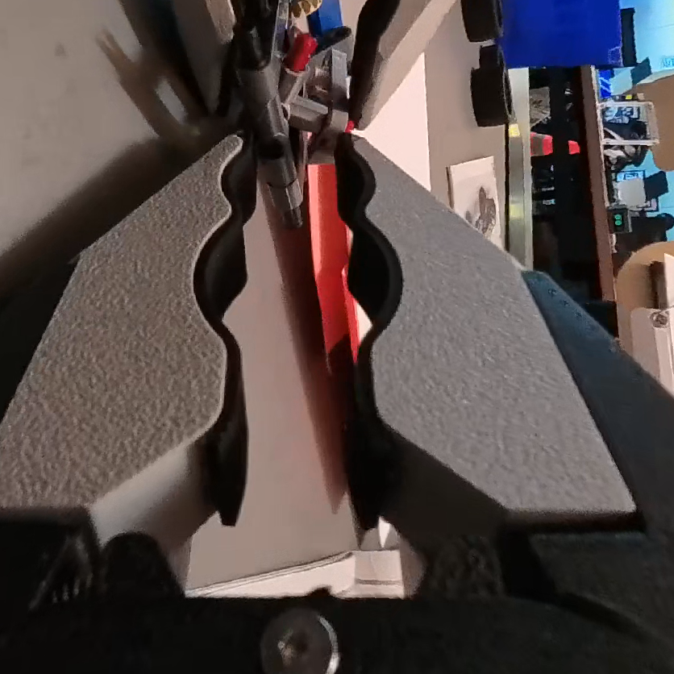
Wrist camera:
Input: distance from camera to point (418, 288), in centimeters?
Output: The camera's distance to point (418, 288) comes out to 9 centimetres.
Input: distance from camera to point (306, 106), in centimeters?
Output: The camera's distance to point (306, 106) comes out to 14 centimetres.
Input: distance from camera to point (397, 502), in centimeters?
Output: The camera's distance to point (397, 502) comes out to 8 centimetres.
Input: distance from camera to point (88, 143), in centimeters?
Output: The camera's distance to point (88, 143) comes out to 11 centimetres.
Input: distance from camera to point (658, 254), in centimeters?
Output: The camera's distance to point (658, 254) comes out to 49 centimetres.
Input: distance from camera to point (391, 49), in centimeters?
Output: The camera's distance to point (391, 49) comes out to 13 centimetres.
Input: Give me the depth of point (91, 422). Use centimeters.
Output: Measured from the camera, point (91, 422) is 7 centimetres away.
